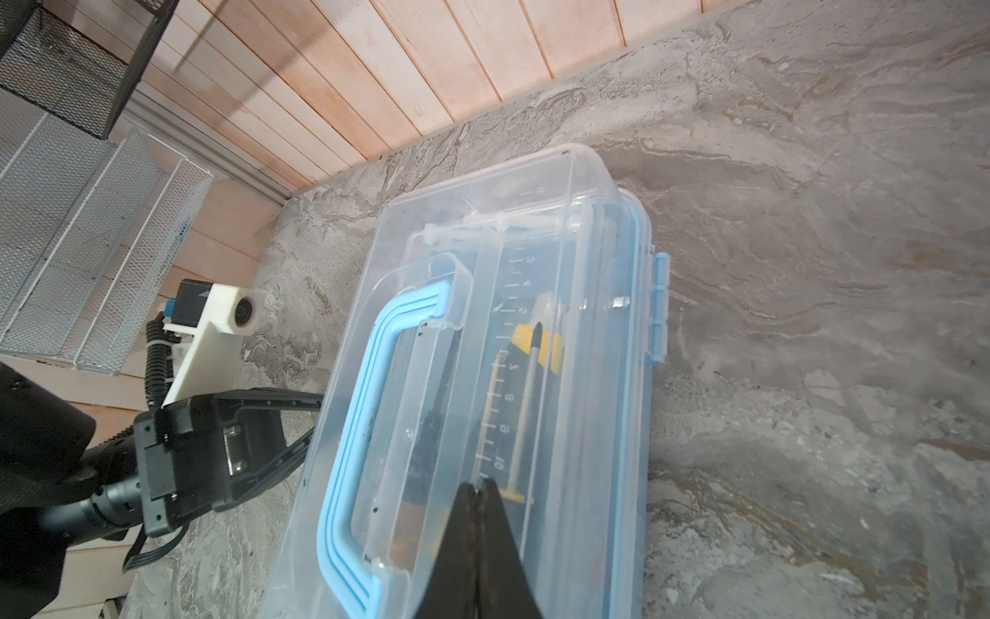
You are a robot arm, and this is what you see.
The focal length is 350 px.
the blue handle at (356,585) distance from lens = 13.1 centimeters.
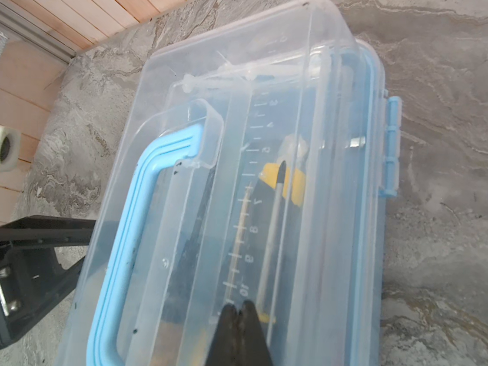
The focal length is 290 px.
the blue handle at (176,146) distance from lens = 15.3 centimeters.
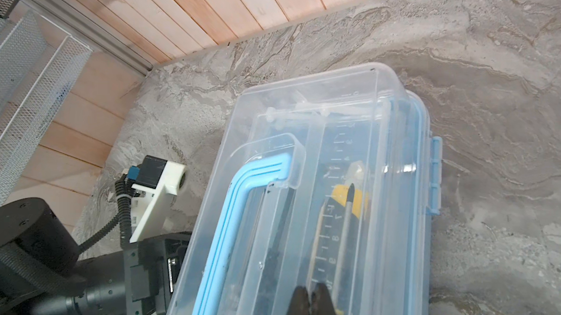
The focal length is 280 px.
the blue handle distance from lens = 19.6 centimeters.
